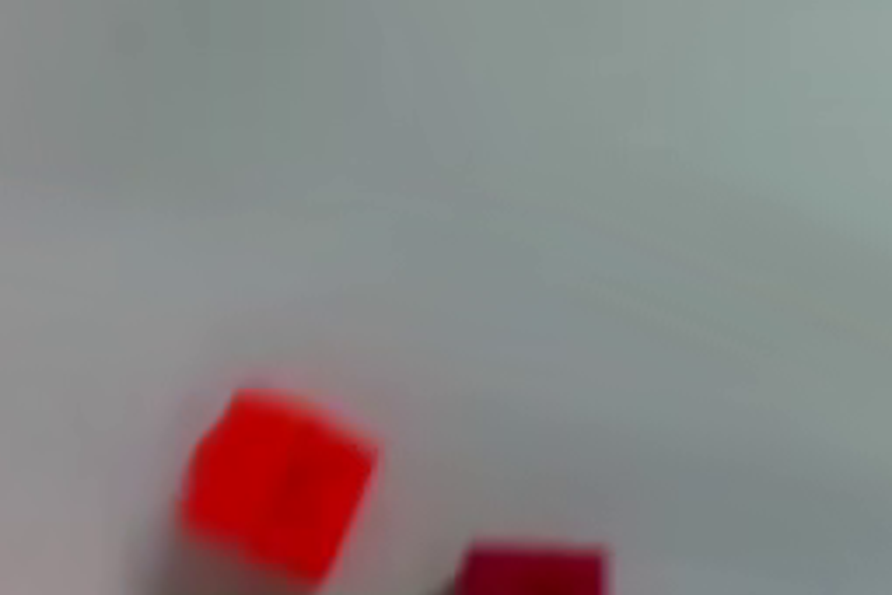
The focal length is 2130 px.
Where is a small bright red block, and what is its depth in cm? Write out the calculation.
Pixel: (274, 477)
Opposite edges: (198, 448), (356, 516)
Size in pixels = sqrt((356 - 198)^2 + (516 - 448)^2) = 172 px
Real size: about 1.8 cm
Depth = focal length * real size / size in pixels = 2130 * 1.8 / 172 = 22.3 cm
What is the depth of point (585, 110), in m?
0.24
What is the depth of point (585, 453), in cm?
23.2
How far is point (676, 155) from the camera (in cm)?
24.2
